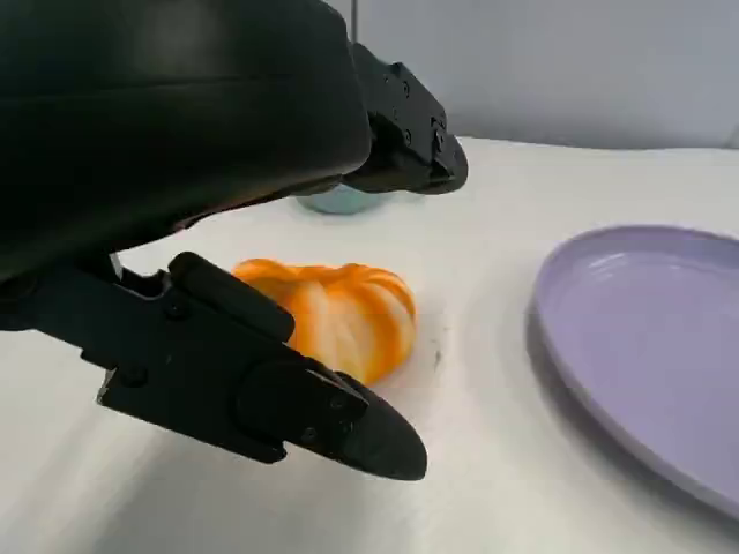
<question>Check which of point 624,371 and point 679,98 is farther from the camera.</question>
<answer>Point 679,98</answer>
<question>How far is it from point 679,98 over to point 575,83?</question>
<answer>10.7 cm</answer>
<question>What distance separates point 659,270 from the camera?</question>
<answer>29.4 cm</answer>
<question>Check: point 329,201 nearer than 75 cm to camera? True or false?</question>
<answer>True</answer>
<question>distance from camera to point 575,83?</question>
<answer>47.4 cm</answer>
<question>What's the camera's distance to point 465,271?</question>
<answer>29.7 cm</answer>
<question>distance from camera to point 489,384?</question>
<answer>22.7 cm</answer>
